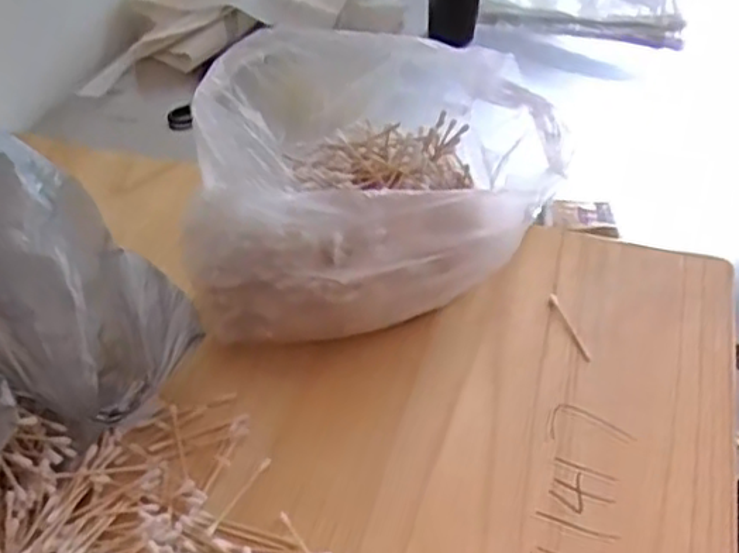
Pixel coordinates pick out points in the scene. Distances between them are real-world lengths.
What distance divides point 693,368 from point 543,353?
108 mm

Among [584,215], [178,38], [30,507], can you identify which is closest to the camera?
[30,507]

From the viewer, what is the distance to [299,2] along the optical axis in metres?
1.059

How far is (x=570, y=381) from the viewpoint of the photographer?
572 mm

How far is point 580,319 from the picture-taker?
1.996 feet

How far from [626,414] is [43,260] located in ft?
1.285

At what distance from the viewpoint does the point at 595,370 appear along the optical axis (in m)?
0.581

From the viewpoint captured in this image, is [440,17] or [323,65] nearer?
[323,65]

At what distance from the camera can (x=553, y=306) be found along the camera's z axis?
2.046 feet

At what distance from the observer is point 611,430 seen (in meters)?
0.544

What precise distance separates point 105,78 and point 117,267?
52.7 cm

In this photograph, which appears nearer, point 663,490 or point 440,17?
point 663,490

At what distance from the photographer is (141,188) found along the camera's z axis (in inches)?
30.59

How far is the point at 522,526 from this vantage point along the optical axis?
1.623 ft

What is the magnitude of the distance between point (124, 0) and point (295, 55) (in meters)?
0.603

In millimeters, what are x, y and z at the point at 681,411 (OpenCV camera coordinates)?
(218, 94, 556)

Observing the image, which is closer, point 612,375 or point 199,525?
point 199,525

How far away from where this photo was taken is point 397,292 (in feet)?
1.787

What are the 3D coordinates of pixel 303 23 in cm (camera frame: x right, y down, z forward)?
(-8.7, -33.7, 107.4)

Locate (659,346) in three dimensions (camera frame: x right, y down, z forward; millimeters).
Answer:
(216, 52, 595)

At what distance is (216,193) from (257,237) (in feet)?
0.129

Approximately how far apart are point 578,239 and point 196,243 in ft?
1.050

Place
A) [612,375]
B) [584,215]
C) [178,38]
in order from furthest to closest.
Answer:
[178,38] → [584,215] → [612,375]
